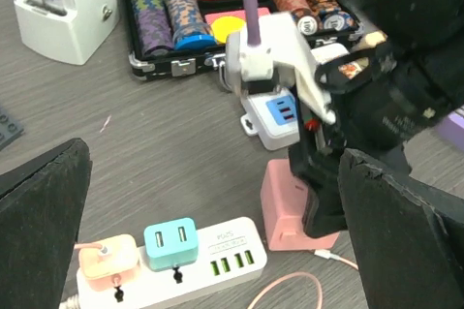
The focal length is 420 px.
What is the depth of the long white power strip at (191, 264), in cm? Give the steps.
Physical span ≈ 15.7 cm
Edge pixels: (79, 302), (260, 242)
Span in pixels = √((260 - 79)² + (302 - 242)²) = 191 px
Distance = focal length × physical span / span in pixels = 420 × 15.7 / 191 = 34.5 cm
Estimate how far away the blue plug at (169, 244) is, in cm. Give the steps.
Physical span ≈ 4.0 cm
Edge pixels: (145, 250), (197, 238)
Span in pixels = √((197 - 145)² + (250 - 238)²) = 53 px
Distance = focal length × physical span / span in pixels = 420 × 4.0 / 53 = 31.7 cm
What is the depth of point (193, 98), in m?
0.500
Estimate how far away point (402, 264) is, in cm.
9.7
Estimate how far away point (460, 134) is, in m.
0.469
